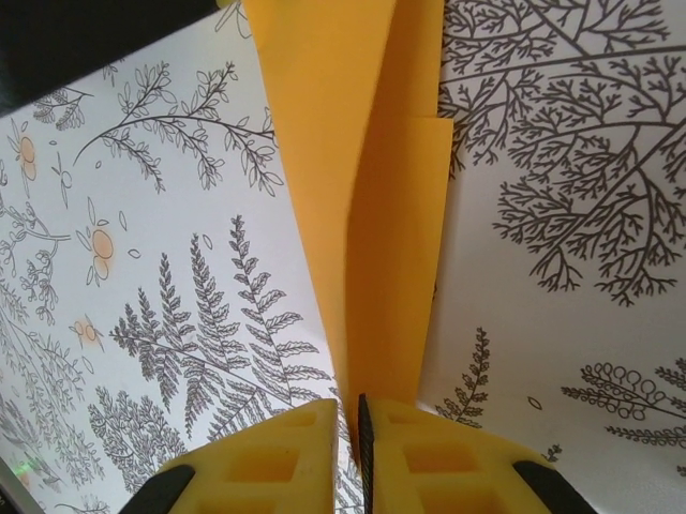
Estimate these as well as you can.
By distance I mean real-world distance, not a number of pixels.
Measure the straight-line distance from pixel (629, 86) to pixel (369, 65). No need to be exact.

~2 inches

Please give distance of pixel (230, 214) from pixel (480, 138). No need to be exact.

~3 inches

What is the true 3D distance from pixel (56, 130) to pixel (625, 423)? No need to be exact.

~8 inches

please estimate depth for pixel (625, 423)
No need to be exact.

~3 inches

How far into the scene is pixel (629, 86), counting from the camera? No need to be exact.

~3 inches

